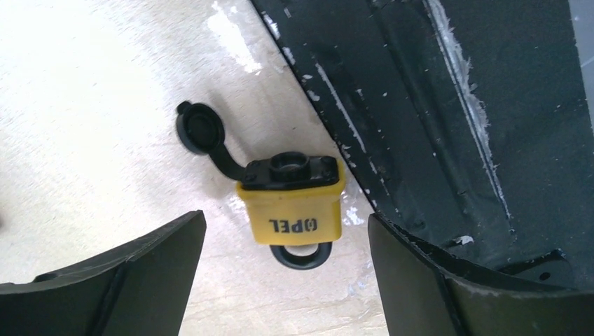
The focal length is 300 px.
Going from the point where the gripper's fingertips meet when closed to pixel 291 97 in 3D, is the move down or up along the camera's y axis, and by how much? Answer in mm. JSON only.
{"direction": "up", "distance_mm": 59}

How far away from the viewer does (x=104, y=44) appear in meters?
0.130

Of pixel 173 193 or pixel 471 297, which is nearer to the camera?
pixel 471 297

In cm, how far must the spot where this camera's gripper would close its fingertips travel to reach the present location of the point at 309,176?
2.8

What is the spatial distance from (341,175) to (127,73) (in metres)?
0.108

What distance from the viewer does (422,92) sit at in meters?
0.138

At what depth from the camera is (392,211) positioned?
16.6 centimetres

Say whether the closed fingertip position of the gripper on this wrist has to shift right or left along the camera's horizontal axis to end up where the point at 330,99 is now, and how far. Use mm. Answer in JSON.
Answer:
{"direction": "right", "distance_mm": 22}

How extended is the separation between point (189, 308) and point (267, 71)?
15.8cm

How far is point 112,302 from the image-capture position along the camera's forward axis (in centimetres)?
7.6

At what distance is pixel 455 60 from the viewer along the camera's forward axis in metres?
0.130

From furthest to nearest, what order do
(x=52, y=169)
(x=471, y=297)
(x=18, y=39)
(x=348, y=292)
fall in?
(x=348, y=292) > (x=52, y=169) > (x=18, y=39) > (x=471, y=297)

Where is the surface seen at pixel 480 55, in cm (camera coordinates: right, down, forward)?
(7.7, -5.0, 12.9)

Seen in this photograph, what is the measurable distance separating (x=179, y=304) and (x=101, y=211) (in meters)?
0.082

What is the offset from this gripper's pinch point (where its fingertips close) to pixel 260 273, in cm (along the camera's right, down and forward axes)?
(-1.7, 3.9, 3.6)

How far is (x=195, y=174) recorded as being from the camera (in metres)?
0.157

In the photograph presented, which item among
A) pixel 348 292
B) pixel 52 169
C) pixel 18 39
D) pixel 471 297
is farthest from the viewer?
pixel 348 292

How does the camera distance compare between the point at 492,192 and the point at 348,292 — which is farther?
the point at 348,292

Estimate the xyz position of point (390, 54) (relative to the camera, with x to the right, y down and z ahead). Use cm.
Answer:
(3.9, -5.1, 13.1)

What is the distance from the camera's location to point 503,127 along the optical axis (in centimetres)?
14.2

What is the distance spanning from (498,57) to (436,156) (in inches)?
2.00

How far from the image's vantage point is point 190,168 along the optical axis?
15.5 cm

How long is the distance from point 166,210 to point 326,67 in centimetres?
11.3

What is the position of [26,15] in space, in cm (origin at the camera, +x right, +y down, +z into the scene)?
(-11.5, -6.5, 12.5)

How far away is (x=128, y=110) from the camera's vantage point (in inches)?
5.60

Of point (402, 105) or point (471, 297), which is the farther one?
point (402, 105)

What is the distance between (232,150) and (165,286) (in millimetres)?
70
